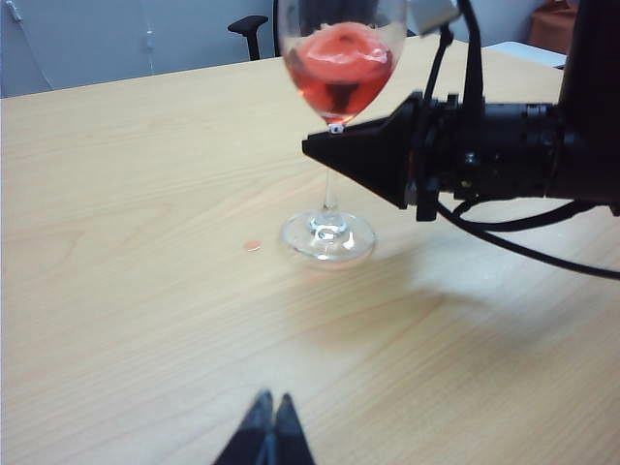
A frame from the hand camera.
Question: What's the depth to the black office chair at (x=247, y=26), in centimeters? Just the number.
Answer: 160

